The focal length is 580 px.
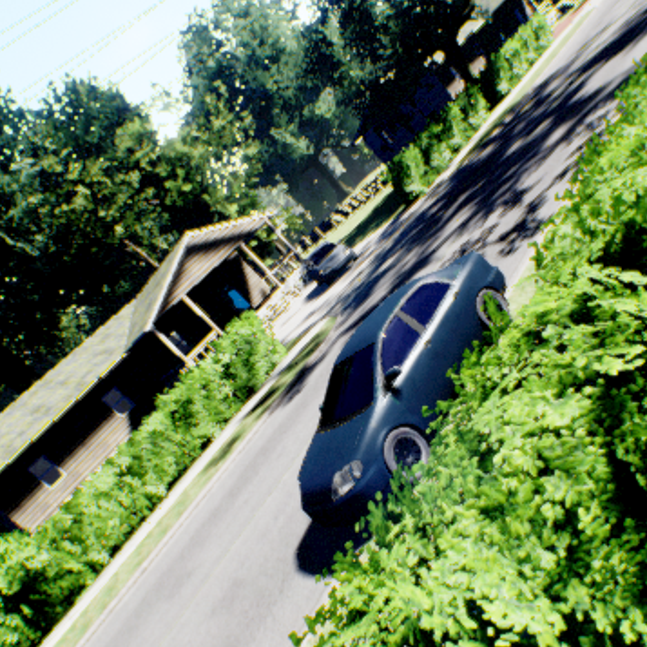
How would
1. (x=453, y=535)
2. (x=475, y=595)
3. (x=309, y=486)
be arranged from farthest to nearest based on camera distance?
1. (x=309, y=486)
2. (x=453, y=535)
3. (x=475, y=595)

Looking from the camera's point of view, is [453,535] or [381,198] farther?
[381,198]

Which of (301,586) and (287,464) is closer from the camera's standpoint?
(301,586)

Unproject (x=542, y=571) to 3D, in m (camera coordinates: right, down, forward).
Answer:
(1.02, 1.16, 2.54)

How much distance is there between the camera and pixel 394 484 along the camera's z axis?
3433 millimetres

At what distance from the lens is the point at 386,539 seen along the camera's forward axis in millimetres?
3197

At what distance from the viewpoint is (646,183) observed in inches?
167

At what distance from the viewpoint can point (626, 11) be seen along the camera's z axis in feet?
87.6

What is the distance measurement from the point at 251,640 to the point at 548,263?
6184 millimetres

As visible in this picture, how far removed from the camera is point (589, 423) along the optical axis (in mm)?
3193

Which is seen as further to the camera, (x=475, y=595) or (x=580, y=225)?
(x=580, y=225)

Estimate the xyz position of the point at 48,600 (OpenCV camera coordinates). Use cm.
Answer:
(-734, 752, 1583)

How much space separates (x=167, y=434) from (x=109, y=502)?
3.11m

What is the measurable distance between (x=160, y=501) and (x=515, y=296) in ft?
44.3

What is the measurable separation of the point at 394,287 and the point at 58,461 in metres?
22.3

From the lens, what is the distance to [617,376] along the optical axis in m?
3.24

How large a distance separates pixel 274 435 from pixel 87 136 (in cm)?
4403

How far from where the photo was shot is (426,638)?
7.98ft

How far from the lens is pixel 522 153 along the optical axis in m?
19.2

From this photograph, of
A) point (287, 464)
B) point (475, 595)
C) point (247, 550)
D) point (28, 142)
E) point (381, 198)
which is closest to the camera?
point (475, 595)

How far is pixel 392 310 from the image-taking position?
8467 millimetres

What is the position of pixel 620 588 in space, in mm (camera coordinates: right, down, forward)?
(1610, 1435, 2907)

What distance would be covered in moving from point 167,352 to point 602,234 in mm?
33525
